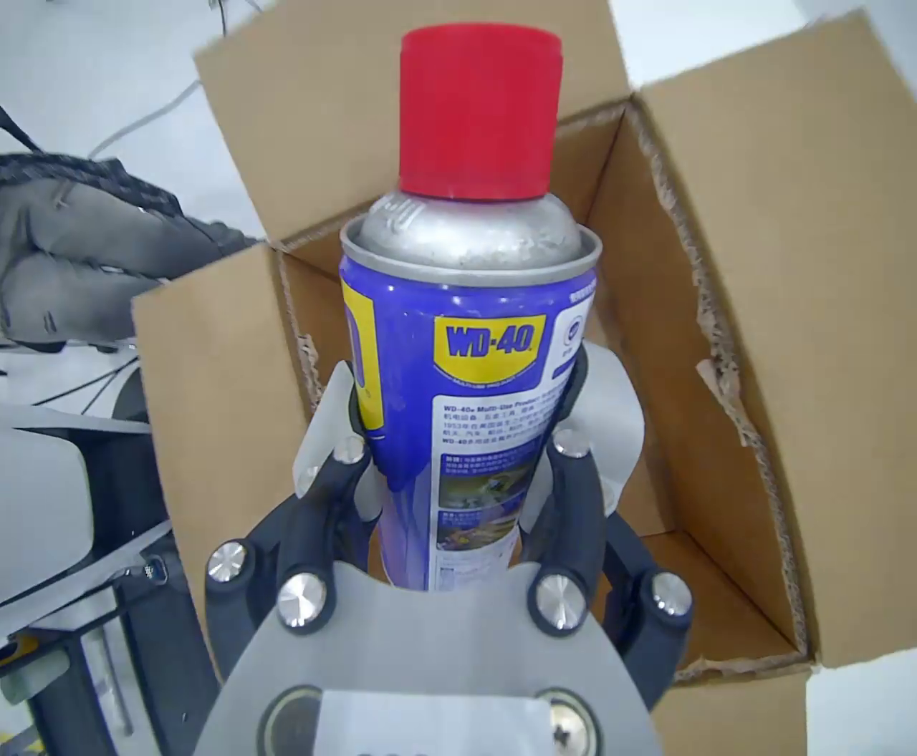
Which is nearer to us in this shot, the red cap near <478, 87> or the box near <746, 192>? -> The red cap.
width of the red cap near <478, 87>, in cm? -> 3.2 cm.
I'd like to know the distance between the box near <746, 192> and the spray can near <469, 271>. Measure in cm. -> 17.5 cm.
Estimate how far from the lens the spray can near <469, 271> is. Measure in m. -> 0.065 m.
